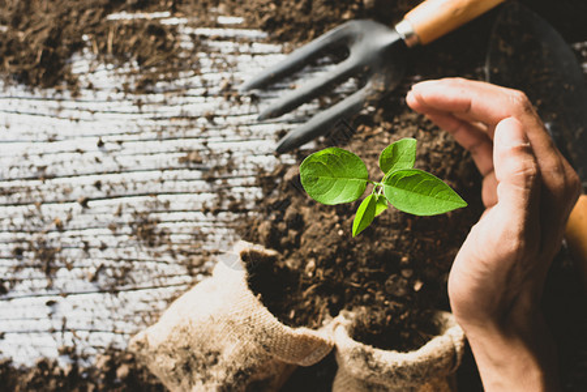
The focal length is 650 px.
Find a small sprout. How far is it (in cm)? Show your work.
Pixel: (390, 190)
Endpoints: (300, 173), (466, 203)
Size in pixels = √((466 − 300)² + (203 − 173)²) = 169 px
True size ≈ 7.9 cm
Distance = focal length × true size ÷ size in pixels = 650 × 7.9 ÷ 169 = 30.4 cm
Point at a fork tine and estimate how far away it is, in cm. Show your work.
Pixel: (298, 59)
Endpoints: (240, 90), (348, 28)
Size in pixels = √((348 − 240)² + (90 − 28)²) = 125 px
True size ≈ 8.0 cm
Distance = focal length × true size ÷ size in pixels = 650 × 8.0 ÷ 125 = 41.6 cm
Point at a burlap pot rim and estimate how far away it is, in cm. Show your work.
Pixel: (265, 320)
Endpoints: (219, 258), (313, 363)
Size in pixels = √((313 − 219)² + (363 − 258)²) = 141 px
True size ≈ 8.1 cm
Distance = focal length × true size ÷ size in pixels = 650 × 8.1 ÷ 141 = 37.3 cm
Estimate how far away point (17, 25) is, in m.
0.436
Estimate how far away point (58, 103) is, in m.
0.437
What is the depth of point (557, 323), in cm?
41.4
